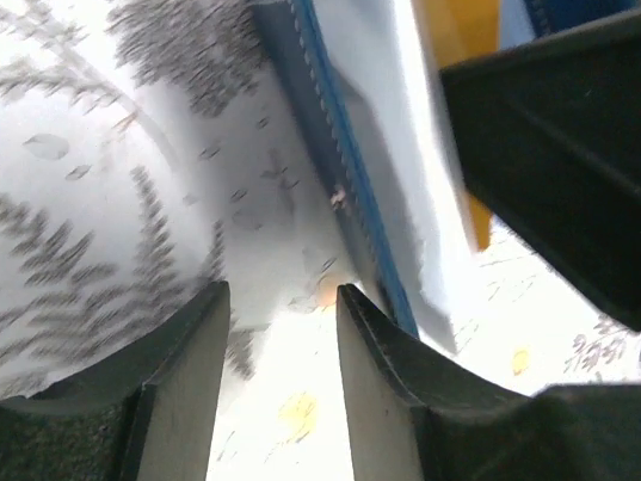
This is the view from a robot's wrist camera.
(1) Can you tell how far the spot at pixel column 567, row 230 is from the camera?
A: 56 millimeters
B: 117 millimeters
Solution: B
(2) I'm wondering how far the spot at pixel column 567, row 230 is from the spot at pixel column 266, row 190.
A: 43 millimeters
B: 85 millimeters
Solution: B
(3) Which is further into the scene, the spot at pixel column 550, row 134 or the spot at pixel column 504, row 289?
A: the spot at pixel column 550, row 134
B: the spot at pixel column 504, row 289
Solution: B
